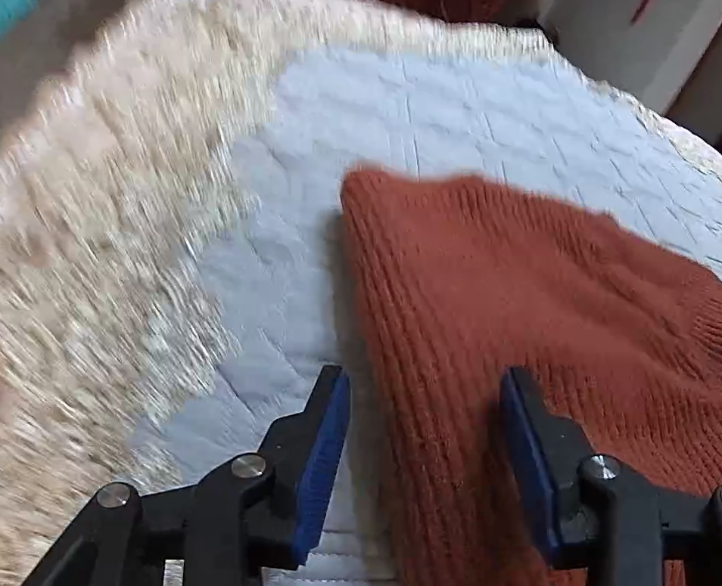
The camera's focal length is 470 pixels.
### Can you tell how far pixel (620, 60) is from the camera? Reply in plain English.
Pixel (620, 60) lies at roughly 81.2 inches from the camera.

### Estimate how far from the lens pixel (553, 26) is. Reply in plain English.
The camera is separated from pixel (553, 26) by 106.0 inches.

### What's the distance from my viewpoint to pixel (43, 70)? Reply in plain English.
Along the camera's viewing axis, pixel (43, 70) is 9.3 inches out.

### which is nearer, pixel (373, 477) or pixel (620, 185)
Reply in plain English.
In this photo, of pixel (373, 477) and pixel (620, 185), the one closer to the camera is pixel (373, 477).

